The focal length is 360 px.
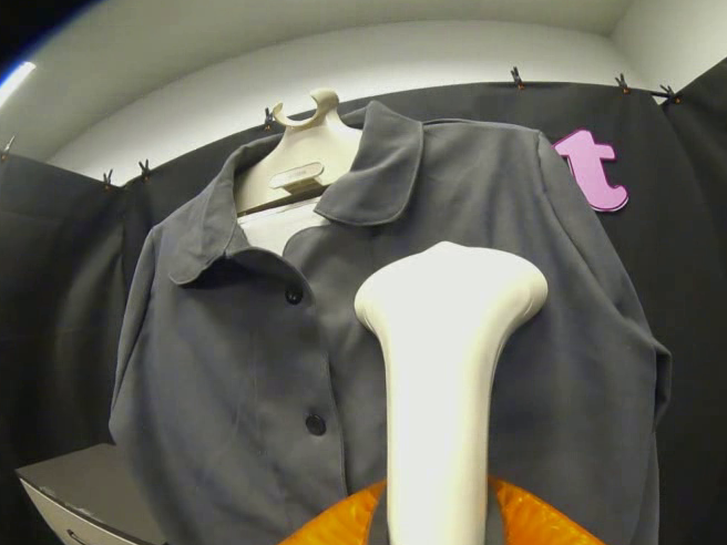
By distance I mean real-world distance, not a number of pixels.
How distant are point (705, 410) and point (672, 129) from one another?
1001 mm

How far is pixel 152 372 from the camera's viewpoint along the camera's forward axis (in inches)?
10.25

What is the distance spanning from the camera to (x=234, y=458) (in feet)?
0.72

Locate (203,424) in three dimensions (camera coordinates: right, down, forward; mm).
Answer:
(-132, 126, 233)

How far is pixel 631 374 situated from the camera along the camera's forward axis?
0.467 ft

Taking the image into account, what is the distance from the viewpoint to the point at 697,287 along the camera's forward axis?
62.0 cm

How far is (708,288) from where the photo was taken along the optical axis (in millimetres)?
605

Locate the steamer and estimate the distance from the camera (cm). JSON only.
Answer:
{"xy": [438, 450], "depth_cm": 9.9}

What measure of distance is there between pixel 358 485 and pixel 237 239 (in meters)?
0.21

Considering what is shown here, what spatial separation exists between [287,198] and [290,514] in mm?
282

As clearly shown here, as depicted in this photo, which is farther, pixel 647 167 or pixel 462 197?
pixel 647 167

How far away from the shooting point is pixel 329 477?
192mm

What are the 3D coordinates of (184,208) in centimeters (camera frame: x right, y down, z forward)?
(-19.1, -8.2, 33.6)

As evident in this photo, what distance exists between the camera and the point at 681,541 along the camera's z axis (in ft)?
1.32

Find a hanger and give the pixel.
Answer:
(306, 145)

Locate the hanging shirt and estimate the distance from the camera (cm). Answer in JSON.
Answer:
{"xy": [239, 363], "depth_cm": 23.8}

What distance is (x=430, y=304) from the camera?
13.7cm

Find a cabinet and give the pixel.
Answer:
[100, 534]

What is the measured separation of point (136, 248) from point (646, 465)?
1.43 meters

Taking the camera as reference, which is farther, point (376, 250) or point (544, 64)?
point (544, 64)

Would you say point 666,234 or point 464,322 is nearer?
point 464,322
